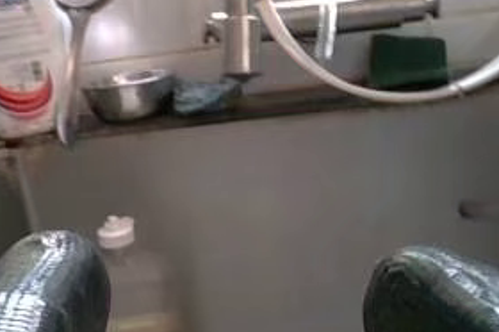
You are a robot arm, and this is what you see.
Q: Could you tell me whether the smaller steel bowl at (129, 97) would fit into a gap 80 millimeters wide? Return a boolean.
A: True
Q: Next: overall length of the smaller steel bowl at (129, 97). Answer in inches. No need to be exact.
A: 3 inches.
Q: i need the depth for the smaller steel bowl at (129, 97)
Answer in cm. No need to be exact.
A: 60 centimeters.
